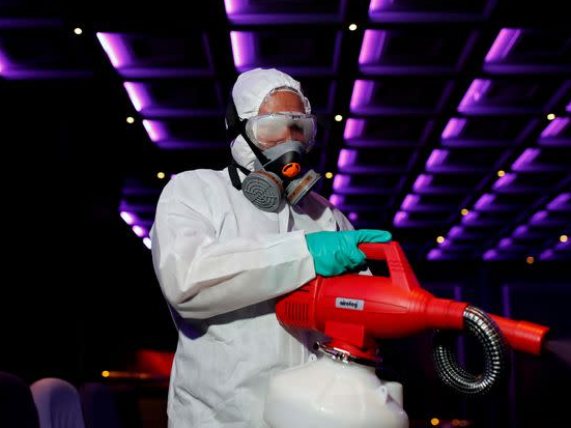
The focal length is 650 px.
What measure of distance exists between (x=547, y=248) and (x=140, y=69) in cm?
1042

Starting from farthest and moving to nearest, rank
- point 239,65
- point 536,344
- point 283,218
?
point 239,65
point 283,218
point 536,344

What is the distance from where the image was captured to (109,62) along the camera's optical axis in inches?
222

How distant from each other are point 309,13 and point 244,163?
159 inches

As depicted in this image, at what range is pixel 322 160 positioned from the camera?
8.42 metres

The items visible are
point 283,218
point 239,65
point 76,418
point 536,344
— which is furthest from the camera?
point 239,65

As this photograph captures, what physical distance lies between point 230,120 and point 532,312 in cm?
1381

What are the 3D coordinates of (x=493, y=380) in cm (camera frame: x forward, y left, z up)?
(92, -29, -24)

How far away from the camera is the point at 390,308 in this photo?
3.28ft

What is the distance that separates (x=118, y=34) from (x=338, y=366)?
496 cm

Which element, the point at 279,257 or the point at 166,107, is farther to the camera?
the point at 166,107

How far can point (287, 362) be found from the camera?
118 centimetres

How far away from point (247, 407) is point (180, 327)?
0.73 feet

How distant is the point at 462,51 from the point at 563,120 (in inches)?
90.8

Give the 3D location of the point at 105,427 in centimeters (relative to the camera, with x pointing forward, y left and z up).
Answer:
(304, 85, -101)

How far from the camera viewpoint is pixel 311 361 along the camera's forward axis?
1.12m

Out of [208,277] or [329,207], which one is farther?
[329,207]

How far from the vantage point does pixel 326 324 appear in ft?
3.52

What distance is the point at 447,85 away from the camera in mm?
6449

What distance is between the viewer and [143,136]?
7.31 m

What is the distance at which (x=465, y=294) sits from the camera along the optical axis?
47.5 feet

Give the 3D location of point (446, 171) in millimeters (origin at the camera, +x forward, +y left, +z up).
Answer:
(8967, -2223, 590)

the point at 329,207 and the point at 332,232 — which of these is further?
the point at 329,207
